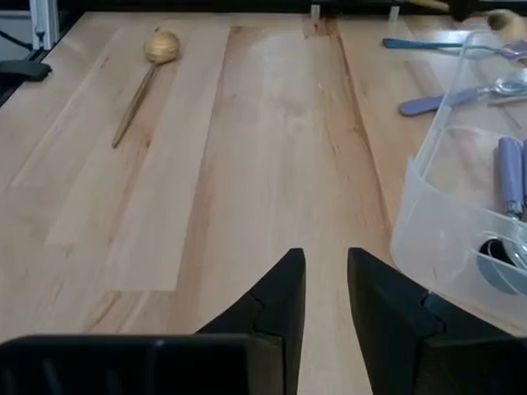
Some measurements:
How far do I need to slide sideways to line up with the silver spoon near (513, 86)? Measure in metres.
right 0.217
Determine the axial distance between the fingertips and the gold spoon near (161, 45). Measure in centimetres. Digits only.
31.9
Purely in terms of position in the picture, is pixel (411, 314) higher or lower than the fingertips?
Lower.
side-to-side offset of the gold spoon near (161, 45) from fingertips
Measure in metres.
left 0.157
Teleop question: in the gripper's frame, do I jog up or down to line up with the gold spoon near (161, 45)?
up
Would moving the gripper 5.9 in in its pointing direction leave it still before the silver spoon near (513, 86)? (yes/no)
Yes.
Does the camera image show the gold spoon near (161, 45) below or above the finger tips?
Above.
